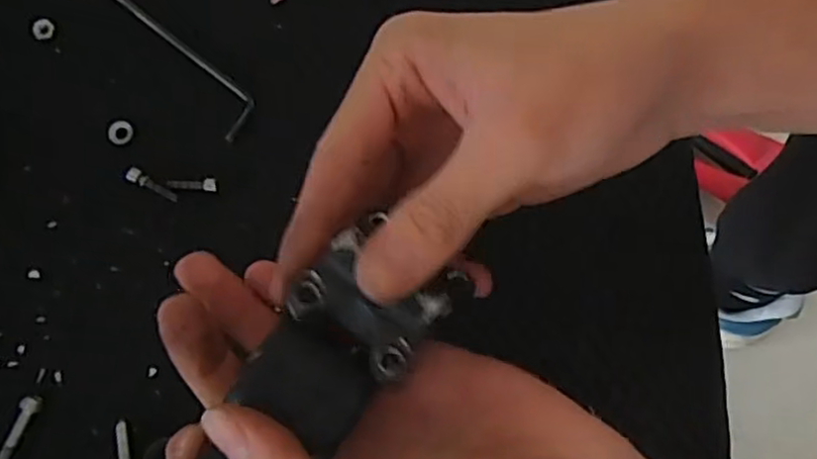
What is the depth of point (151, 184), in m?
0.33
